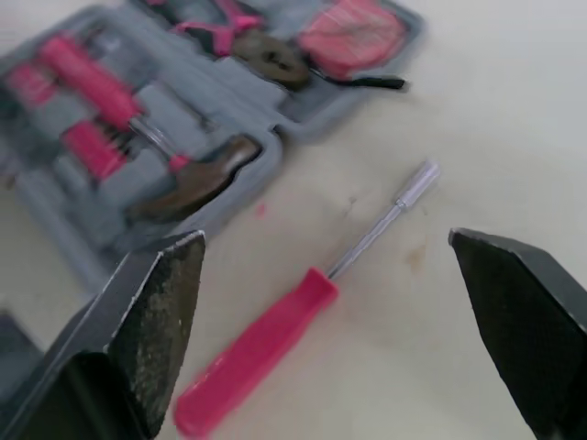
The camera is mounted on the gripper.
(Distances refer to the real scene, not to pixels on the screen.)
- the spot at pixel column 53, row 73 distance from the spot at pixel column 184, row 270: 0.23 m
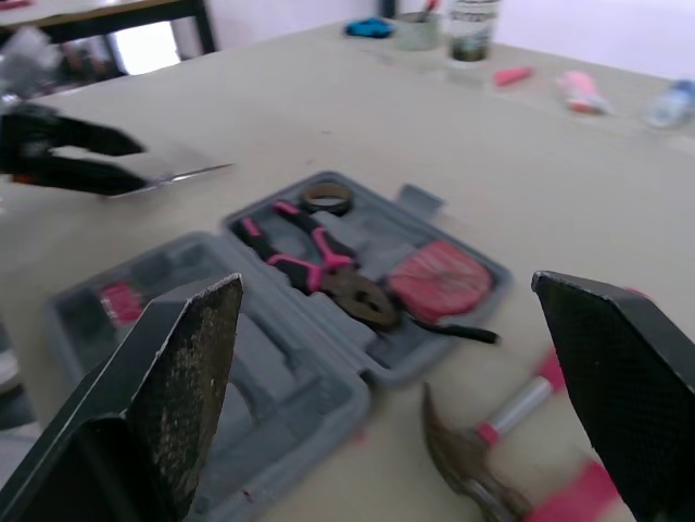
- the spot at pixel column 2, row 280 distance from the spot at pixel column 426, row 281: 0.33 m
